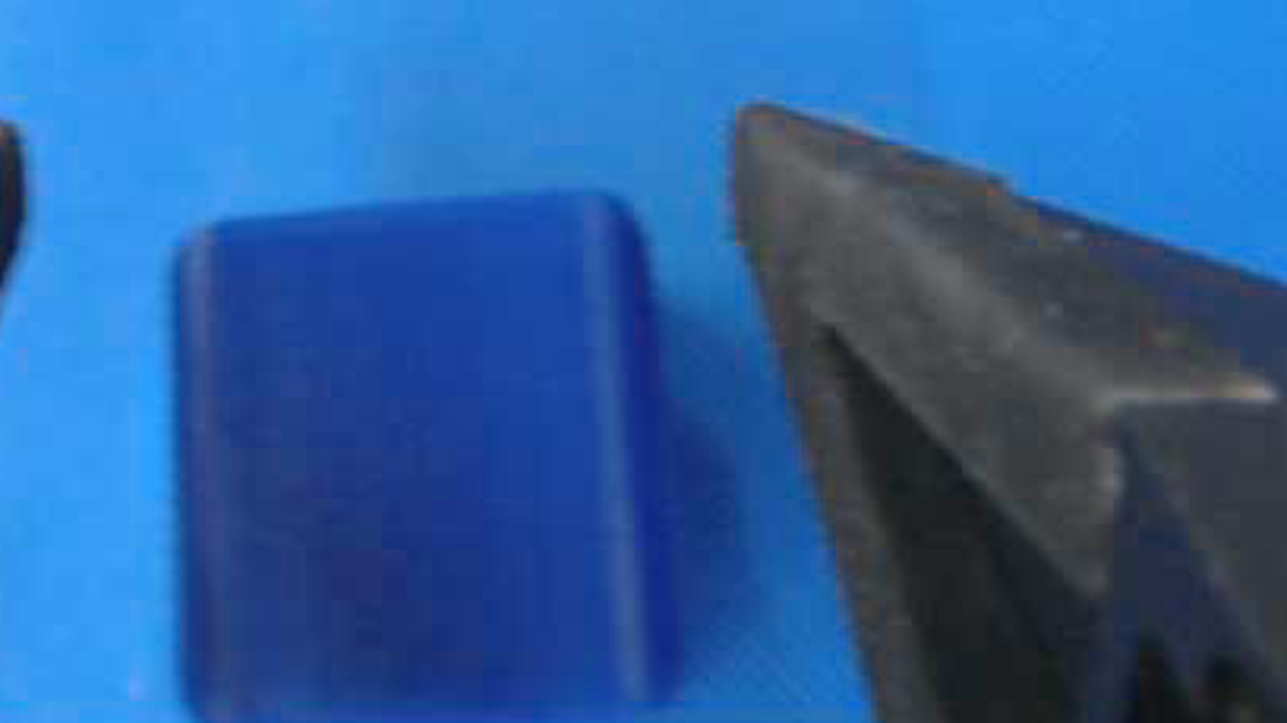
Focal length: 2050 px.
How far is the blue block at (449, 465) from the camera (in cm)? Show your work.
True size ≈ 3.6 cm
Edges: (177, 484), (662, 451)
Size in the image = √((662 - 177)² + (484 - 451)²) = 486 px
Depth = focal length · true size / size in the image = 2050 · 3.6 / 486 = 15.2 cm
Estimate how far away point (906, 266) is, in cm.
11.8
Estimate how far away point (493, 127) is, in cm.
21.0
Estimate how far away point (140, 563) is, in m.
0.200
